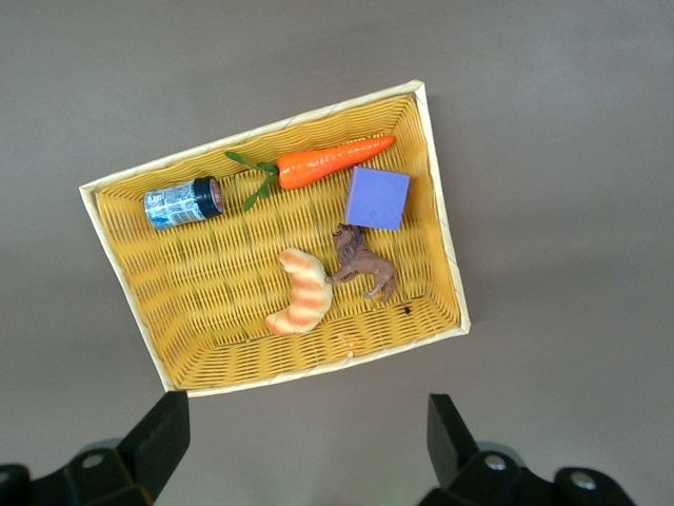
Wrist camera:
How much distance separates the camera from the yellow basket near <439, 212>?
17.5 in

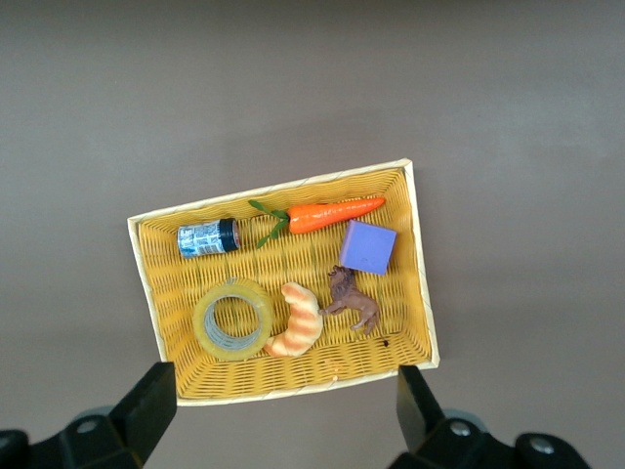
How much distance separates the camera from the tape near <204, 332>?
21.1 in

